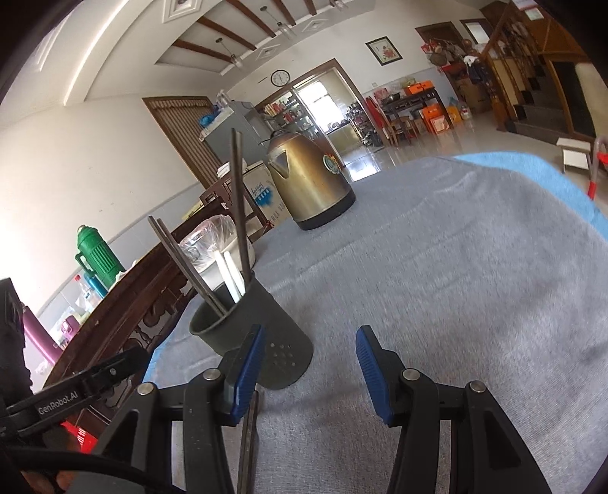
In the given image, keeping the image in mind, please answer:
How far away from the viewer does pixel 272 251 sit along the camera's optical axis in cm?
54.3

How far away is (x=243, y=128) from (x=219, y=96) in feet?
1.89

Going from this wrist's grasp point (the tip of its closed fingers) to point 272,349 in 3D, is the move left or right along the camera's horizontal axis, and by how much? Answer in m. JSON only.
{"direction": "left", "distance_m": 0.031}

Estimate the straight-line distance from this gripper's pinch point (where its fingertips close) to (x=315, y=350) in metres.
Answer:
0.11

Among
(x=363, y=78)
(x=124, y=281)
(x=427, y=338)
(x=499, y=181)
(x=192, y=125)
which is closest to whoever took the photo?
(x=427, y=338)

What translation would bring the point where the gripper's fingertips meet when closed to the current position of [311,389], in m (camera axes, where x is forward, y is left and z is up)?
(0.061, -0.003, -0.073)

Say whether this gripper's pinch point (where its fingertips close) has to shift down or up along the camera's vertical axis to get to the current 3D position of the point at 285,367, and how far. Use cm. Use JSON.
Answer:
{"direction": "down", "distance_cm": 5.3}

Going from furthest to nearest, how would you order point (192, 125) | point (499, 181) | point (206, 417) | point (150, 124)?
point (192, 125) > point (150, 124) > point (499, 181) > point (206, 417)

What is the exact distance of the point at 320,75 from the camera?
3.04 metres

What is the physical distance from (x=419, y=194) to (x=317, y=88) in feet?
13.91

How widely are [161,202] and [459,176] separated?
209.9cm

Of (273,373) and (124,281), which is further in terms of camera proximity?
(124,281)

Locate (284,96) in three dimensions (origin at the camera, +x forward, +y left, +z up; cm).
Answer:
(336.9, 42.4, 309.3)

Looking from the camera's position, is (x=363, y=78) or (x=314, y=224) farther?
(x=363, y=78)

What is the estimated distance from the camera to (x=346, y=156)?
13.281 ft

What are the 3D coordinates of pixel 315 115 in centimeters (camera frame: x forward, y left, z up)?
(363.4, -15.5, 280.1)

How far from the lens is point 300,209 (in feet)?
1.59

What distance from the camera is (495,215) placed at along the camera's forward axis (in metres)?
0.20

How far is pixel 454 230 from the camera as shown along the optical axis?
23.5 cm

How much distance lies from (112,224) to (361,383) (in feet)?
5.99

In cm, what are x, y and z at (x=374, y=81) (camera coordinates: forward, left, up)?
(290.2, -112.9, 316.0)

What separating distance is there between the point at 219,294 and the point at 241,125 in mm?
2735

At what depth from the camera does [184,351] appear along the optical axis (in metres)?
0.40

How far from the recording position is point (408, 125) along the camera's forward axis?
3030 mm

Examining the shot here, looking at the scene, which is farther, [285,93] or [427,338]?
[285,93]

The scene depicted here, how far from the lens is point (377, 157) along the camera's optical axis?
320.0cm

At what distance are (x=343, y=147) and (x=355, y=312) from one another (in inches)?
177.71
